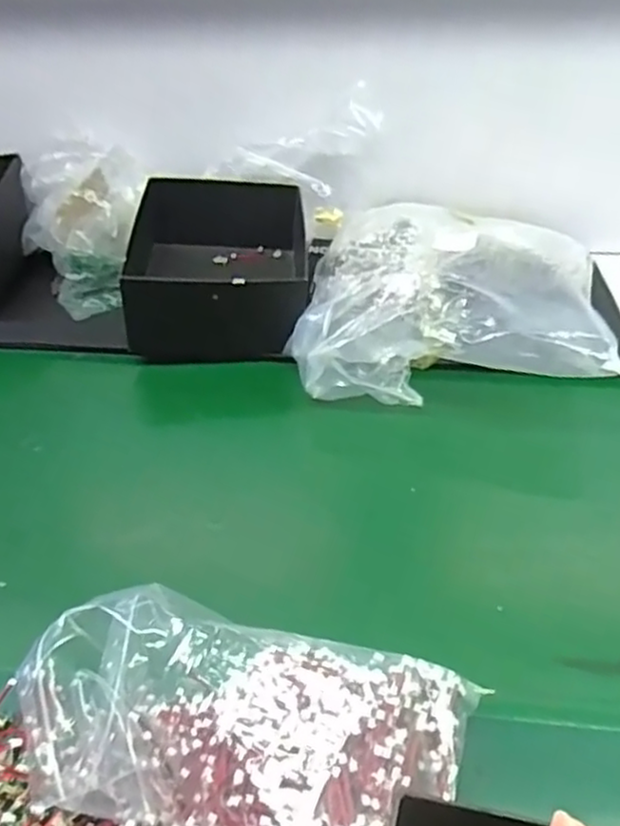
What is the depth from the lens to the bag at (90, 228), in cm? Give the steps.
Opposite edges: (82, 137), (82, 320)
Real span across the view ≈ 22.1 cm
Apparent span = 320 − 137 = 183 px
Focal length ≈ 710 px
Depth = focal length × real span ÷ apparent span = 710 × 22.1 ÷ 183 = 85.7 cm
